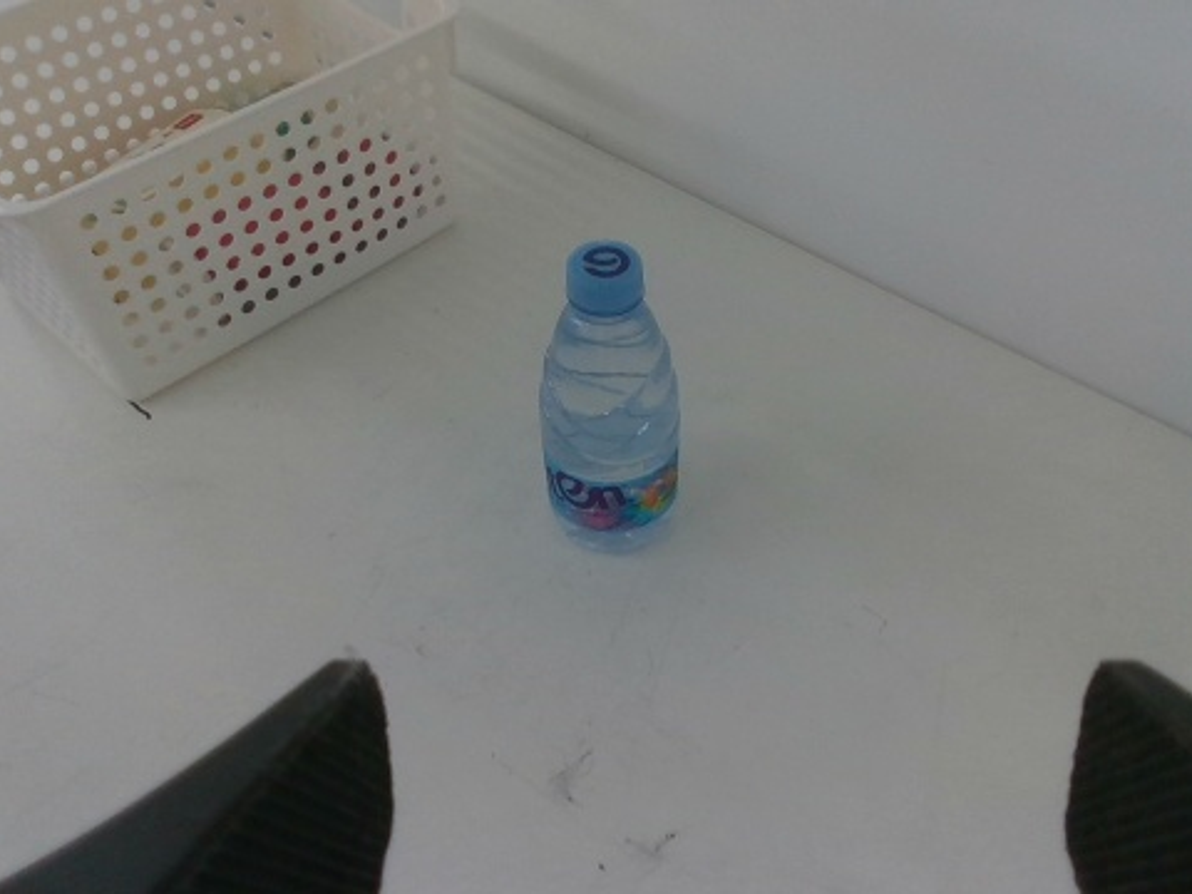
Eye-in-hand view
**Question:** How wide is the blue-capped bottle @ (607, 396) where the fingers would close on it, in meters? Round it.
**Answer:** Around 0.06 meters

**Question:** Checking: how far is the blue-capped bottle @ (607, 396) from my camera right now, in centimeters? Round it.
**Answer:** Around 48 centimeters

